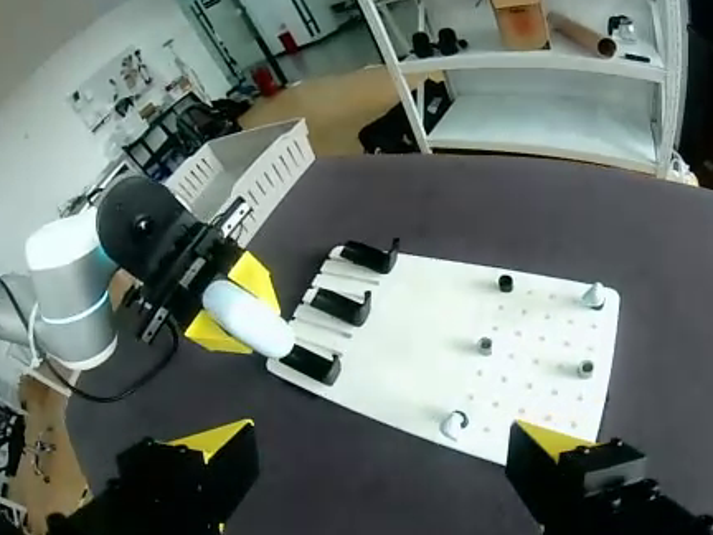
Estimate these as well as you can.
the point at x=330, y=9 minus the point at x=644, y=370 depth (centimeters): 335
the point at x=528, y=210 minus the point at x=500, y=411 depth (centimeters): 11
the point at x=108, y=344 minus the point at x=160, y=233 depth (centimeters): 12
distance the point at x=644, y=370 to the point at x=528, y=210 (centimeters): 20
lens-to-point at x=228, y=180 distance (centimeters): 71
